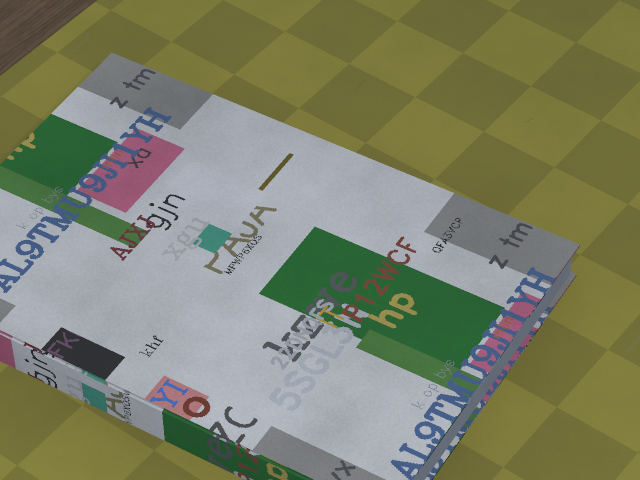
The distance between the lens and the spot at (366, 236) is 0.80 metres.
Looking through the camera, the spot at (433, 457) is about 0.74 metres away.
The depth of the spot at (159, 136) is 0.83 metres.
